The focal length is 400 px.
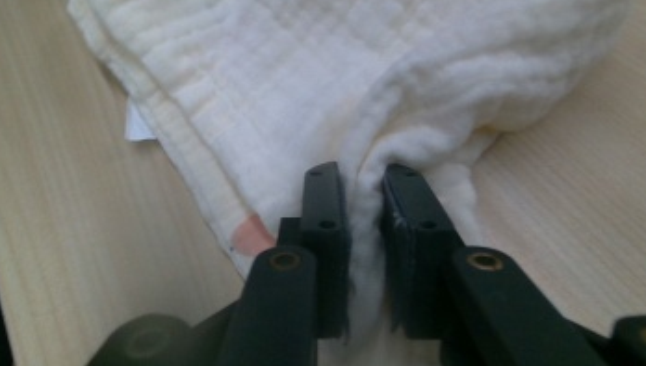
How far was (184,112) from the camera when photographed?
12.1cm

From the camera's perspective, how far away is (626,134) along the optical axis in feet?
0.371

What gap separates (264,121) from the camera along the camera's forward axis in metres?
0.113

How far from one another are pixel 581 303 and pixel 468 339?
0.176 feet

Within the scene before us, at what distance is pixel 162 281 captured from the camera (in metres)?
0.119

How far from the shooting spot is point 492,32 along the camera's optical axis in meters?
0.093

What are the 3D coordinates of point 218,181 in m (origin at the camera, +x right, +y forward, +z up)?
(-0.028, 0.109, 0.001)

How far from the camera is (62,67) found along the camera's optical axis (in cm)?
16.0

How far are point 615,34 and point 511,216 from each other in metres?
0.060

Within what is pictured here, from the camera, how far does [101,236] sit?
0.128 m

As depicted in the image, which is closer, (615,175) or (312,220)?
(312,220)

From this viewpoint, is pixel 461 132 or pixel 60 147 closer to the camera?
pixel 461 132

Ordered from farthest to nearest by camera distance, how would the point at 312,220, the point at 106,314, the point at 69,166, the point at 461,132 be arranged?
1. the point at 69,166
2. the point at 106,314
3. the point at 461,132
4. the point at 312,220

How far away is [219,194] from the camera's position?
0.352ft

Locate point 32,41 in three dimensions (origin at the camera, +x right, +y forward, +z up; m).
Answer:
(-0.124, 0.169, 0.060)

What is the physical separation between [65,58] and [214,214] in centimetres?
10.7

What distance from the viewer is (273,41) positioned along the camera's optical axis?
5.02 inches

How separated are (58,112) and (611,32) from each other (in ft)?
0.596

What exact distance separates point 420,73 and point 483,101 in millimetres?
16

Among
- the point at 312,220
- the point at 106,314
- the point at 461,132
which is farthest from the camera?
the point at 106,314

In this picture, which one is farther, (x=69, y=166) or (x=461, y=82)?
(x=69, y=166)

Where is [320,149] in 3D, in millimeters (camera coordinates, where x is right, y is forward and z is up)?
(-1, 102, 8)
